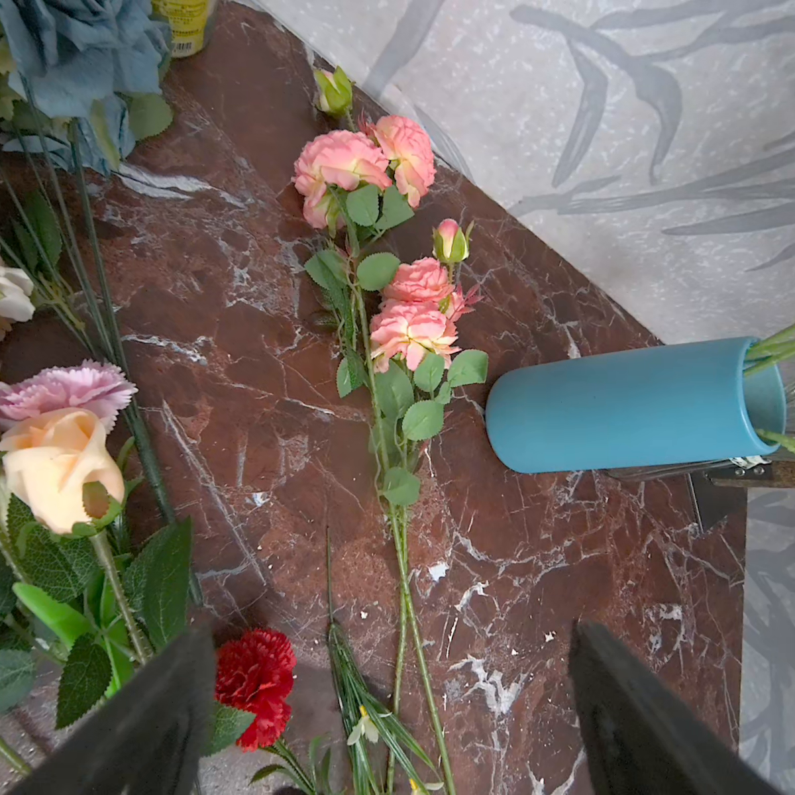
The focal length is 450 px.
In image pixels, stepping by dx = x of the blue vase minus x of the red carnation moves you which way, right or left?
right

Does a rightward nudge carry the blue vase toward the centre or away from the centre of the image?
away from the centre

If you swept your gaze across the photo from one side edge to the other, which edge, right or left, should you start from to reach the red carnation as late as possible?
right

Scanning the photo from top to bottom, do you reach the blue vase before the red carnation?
yes

